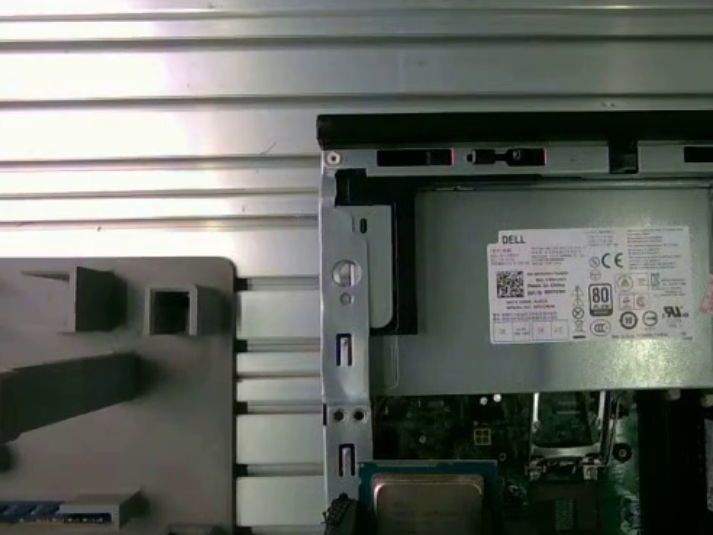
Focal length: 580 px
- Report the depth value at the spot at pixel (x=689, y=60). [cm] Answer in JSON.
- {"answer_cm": 37.6}
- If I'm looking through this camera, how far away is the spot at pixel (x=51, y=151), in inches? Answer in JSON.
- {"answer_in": 15.5}
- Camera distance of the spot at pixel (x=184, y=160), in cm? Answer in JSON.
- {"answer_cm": 38.7}
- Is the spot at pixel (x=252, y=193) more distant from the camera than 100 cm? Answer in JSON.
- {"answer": false}
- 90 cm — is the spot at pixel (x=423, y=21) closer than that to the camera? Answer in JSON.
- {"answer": true}
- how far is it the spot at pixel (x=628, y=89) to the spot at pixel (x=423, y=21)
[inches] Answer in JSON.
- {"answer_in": 5.7}
